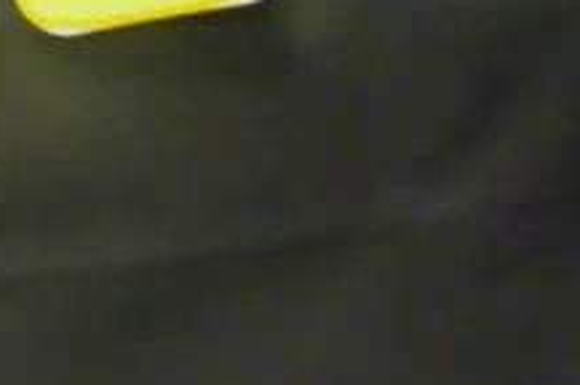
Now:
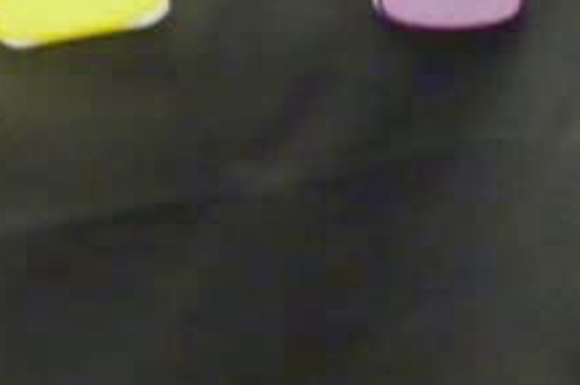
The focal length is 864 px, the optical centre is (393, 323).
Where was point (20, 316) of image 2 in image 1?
[119, 366]
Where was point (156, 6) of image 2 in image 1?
out of view
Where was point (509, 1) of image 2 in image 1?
out of view
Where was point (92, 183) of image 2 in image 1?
[195, 212]
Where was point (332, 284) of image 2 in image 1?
[523, 340]
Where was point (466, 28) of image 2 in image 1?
out of view
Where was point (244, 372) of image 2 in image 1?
out of view
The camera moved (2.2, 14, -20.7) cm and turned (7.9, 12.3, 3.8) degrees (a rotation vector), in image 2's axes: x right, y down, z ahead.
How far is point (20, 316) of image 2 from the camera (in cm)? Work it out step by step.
In image 1: (119, 366)
Lens distortion: too large to triangulate
Depth by eye ≈ 74.3 cm
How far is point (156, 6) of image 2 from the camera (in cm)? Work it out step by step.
In image 1: out of view, so can't triangulate
Depth by eye ≈ 62.5 cm
